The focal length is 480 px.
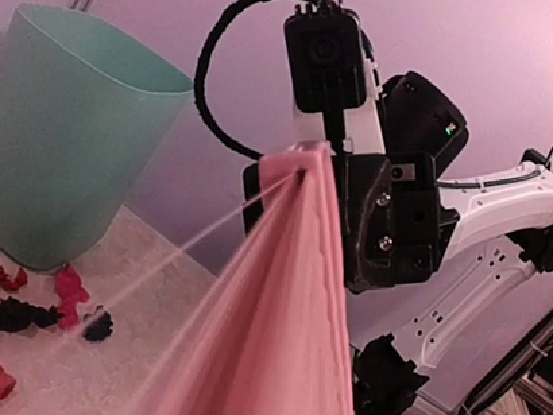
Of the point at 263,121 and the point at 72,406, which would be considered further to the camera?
the point at 263,121

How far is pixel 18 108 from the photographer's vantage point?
0.441 metres

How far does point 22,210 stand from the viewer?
484 millimetres

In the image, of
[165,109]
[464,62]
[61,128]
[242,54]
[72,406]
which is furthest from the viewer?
[242,54]

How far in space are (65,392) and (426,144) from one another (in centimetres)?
39.7

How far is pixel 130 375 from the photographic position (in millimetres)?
488

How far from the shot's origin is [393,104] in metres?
0.310

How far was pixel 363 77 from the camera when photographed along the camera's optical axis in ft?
0.723

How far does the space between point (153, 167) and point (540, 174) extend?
2.073 feet

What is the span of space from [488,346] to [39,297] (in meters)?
0.717

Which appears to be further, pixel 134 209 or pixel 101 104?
pixel 134 209

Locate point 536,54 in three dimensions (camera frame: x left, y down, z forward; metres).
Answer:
(-0.399, -0.243, 0.640)

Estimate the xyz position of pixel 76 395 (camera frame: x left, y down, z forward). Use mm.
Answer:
(202, 183, 420)

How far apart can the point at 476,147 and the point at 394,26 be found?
0.229m

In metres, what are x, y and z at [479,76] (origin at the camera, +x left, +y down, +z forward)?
(-0.309, -0.206, 0.671)

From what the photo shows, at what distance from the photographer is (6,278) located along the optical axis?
0.475 m

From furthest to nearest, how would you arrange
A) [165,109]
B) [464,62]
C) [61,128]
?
[464,62] → [165,109] → [61,128]

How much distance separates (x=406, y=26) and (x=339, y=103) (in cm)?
53.4

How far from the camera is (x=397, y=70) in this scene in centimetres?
70.0

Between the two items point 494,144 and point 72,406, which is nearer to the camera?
point 72,406

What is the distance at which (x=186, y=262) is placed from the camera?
0.748 metres

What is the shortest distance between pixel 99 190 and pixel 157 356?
0.205 meters

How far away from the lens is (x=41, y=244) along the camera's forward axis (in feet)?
1.663
